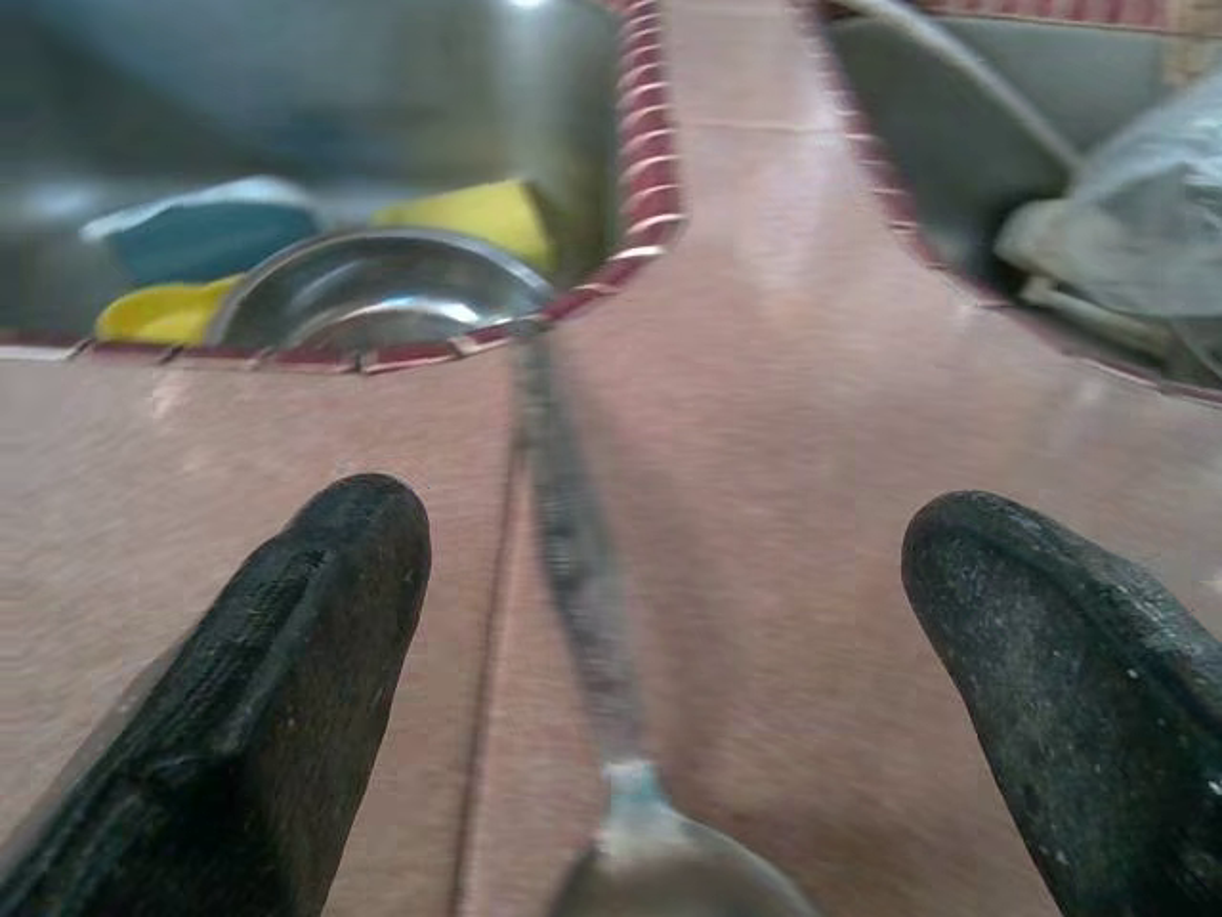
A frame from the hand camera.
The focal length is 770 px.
**Looking at the metal utensil handle located at (579, 554), how wide is it? Report lengths in cm. Digits only.**
1.2

**For this image, determine the depth of the steel bowl located at (367, 287). Report lengths in cm. Digits only.**
31.9

**Which of the metal spoon located at (655, 864) and the metal utensil handle located at (579, 554) is at the front, depth-wise?**
metal spoon

